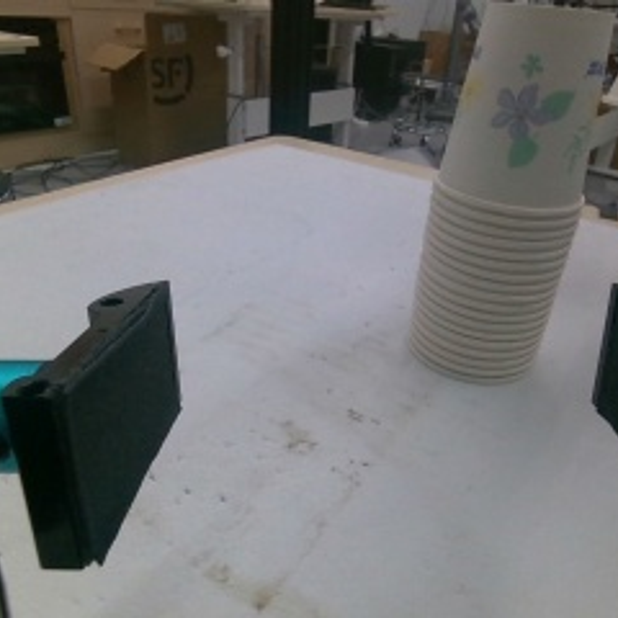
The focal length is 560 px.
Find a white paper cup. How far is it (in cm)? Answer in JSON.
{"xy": [513, 160], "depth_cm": 23.8}
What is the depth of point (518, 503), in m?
0.221
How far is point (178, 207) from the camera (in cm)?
47.4
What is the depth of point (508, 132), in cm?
23.6
